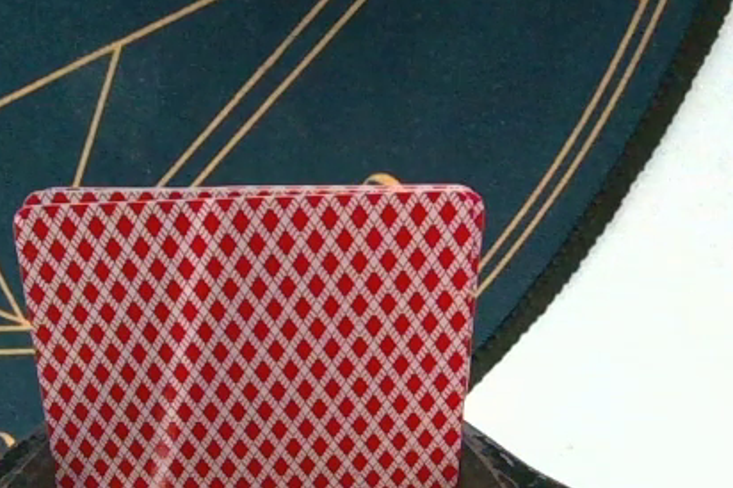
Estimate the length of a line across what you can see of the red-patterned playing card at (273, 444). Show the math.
Real size ≈ 6.1 cm
Edge pixels: (52, 448), (457, 442)
Apparent size = √((457 - 52)² + (448 - 442)²) = 405 px
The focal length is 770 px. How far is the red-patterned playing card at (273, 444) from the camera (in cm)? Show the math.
Depth = focal length · real size / apparent size = 770 · 6.1 / 405 = 11.6 cm
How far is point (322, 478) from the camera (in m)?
0.115
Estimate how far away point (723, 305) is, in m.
0.227
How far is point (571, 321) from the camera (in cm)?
22.9
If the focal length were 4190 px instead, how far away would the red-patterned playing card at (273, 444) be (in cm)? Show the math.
Depth = focal length · real size / apparent size = 4190 · 6.1 / 405 = 63.1 cm
